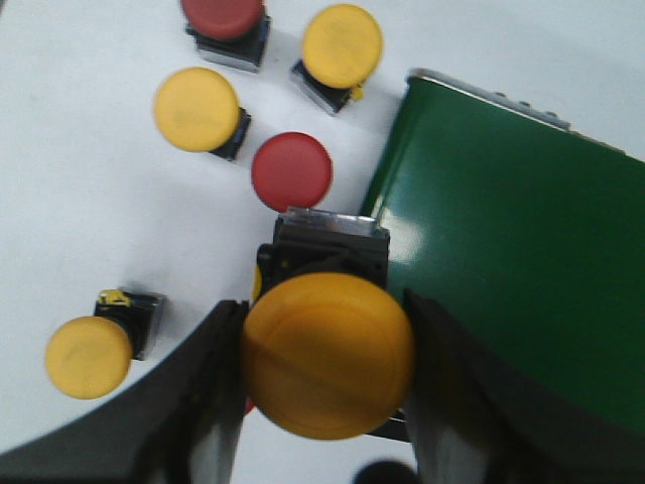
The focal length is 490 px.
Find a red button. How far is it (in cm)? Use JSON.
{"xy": [292, 163], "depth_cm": 22.9}
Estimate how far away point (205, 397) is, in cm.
8.2
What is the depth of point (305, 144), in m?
0.229
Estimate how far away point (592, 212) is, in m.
0.245
